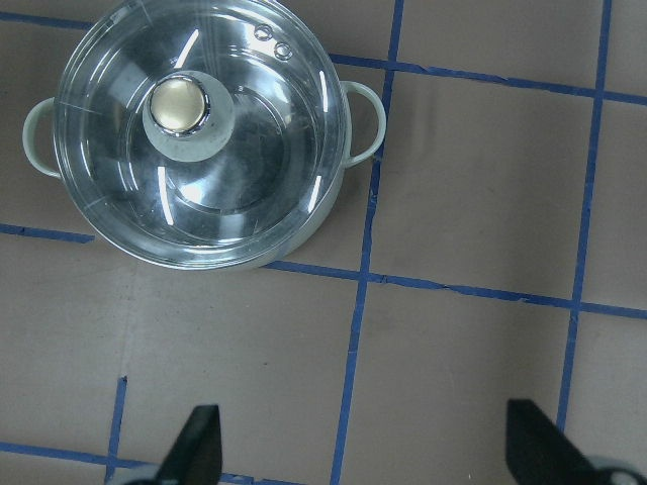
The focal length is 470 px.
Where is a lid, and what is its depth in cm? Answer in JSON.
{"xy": [253, 152], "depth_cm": 48.2}
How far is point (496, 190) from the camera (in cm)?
52.3
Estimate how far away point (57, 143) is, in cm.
38.4
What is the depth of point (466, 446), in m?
0.516
